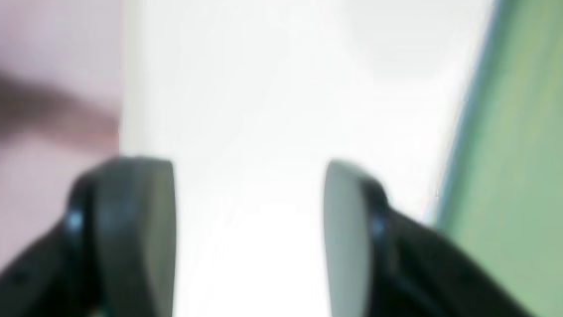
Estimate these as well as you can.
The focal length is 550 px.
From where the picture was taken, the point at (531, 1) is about 29.4 centimetres away.
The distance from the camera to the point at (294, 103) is 23.0 centimetres.
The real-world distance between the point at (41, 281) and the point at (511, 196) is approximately 26.0 centimetres.
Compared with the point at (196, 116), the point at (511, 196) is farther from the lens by 7.8 centimetres.
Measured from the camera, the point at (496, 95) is 28.2 centimetres away.
